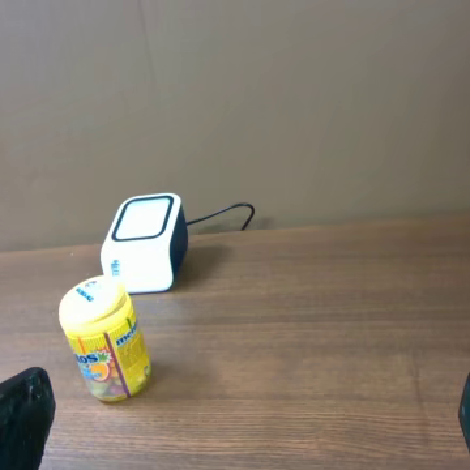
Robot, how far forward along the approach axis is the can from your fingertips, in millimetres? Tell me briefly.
198 mm ahead.
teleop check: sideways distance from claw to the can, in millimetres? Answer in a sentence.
It comes to 125 mm to the left.
